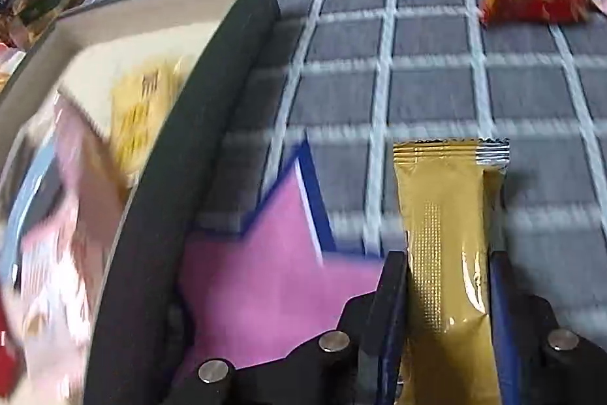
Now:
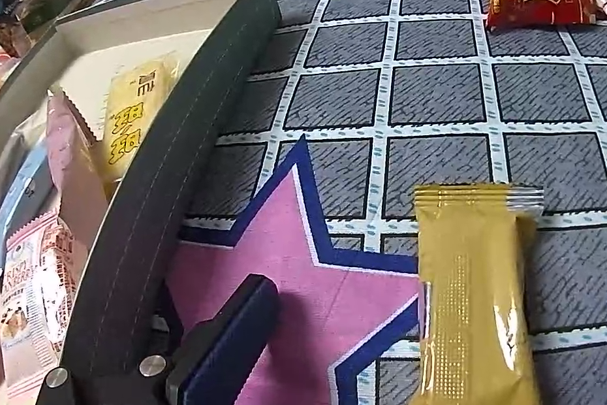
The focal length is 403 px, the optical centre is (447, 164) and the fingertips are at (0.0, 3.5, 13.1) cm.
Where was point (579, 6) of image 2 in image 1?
[572, 2]
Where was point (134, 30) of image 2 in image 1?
[134, 25]
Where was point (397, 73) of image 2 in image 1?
[394, 70]
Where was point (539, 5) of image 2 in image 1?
[532, 1]
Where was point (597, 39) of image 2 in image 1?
[588, 36]
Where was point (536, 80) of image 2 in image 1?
[526, 78]
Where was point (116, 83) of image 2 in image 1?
[119, 81]
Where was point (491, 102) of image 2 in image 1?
[482, 101]
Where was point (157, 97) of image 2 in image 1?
[162, 96]
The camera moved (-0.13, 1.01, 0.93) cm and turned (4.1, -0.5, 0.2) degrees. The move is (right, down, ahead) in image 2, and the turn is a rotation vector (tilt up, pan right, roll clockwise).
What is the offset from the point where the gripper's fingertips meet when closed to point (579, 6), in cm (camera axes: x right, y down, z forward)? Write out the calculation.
Match in image 1: (572, 2)
Lens distortion: significant, but it mostly cancels in the depth
With the camera's turn undone = (572, 2) rotated by (-4.1, 0.5, -0.2) degrees = (572, 34)
Disparity in y = 34 − 6 = 28 px
Pixels from centre = 34 − 164 = -130 px
Depth = (focal length × move down − pixels from centre × move ahead) ÷ disparity = (403 × 1.01 − (-130) × 0.93) ÷ 28 = (407.03 − (-120.9)) ÷ 28 = 527.93 ÷ 28 = 18.9 cm
Right of the camera ≈ 6.8 cm
Down from the camera ≈ -8.2 cm
From the fingertips = (right, down, depth) − fingertips = (6.8, -8.2, 18.9) − (0.0, 3.5, 13.1) = (6.8, -11.7, 5.8) cm
Between the fingers? no
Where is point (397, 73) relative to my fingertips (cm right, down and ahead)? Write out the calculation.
Match in image 1: (394, 70)
Lens distortion: small
With the camera's turn undone = (394, 70) rotated by (-4.1, 0.5, -0.2) degrees = (398, 100)
Disparity in y = 100 − 73 = 27 px
Pixels from centre = 100 − 164 = -64 px
Depth = (focal length × move down − pixels from centre × move ahead) ÷ disparity = (403 × 1.01 − (-64) × 0.93) ÷ 27 = (407.03 − (-59.52)) ÷ 27 = 466.55 ÷ 27 = 17.3 cm
Right of the camera = (x − centre x) × depth ÷ focal length = (397 − 447) × 17.3 ÷ 403 = -2.1 cm
Down from the camera = (y − centre y) × depth ÷ focal length = (73 − 164) × 17.3 ÷ 403 = -3.9 cm
From the fingertips = (right, down, depth) − fingertips = (-2.1, -3.9, 17.3) − (0.0, 3.5, 13.1) = (-2.1, -7.4, 4.2) cm
Between the fingers? no
